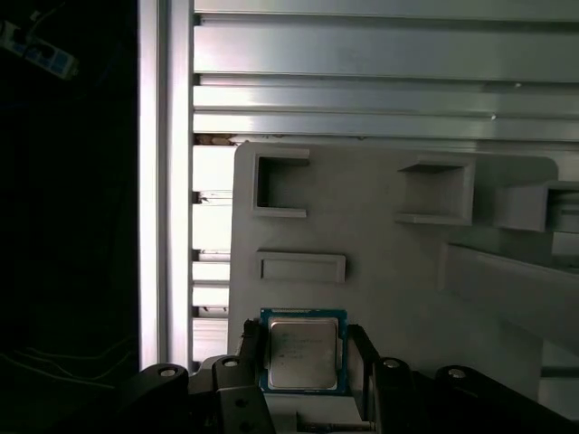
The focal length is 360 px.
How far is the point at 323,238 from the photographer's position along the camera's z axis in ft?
0.787

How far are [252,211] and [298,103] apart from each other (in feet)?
0.294

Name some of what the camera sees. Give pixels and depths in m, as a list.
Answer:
- grey fixture plate (362,235): 0.240 m
- cpu (304,351): 0.155 m

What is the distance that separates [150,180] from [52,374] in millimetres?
1200

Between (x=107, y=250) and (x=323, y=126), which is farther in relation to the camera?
(x=107, y=250)

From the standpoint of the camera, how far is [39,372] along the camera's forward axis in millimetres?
1119

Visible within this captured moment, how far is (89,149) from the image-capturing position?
1.068 meters

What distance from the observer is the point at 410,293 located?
243 mm

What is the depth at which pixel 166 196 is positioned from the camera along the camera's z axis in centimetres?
24.8

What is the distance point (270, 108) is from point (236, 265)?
109mm

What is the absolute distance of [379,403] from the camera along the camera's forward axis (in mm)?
90

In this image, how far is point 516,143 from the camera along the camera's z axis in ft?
0.802

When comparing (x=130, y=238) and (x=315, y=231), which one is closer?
(x=315, y=231)

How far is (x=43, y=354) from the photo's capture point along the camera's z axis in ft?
3.657

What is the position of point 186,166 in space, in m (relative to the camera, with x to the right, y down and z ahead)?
(-0.069, -0.039, 0.245)

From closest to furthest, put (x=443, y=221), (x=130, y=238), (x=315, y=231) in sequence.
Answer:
(x=443, y=221) → (x=315, y=231) → (x=130, y=238)

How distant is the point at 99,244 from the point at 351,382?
3.681 feet

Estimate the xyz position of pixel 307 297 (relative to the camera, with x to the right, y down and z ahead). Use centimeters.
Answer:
(1.3, 5.0, 24.3)
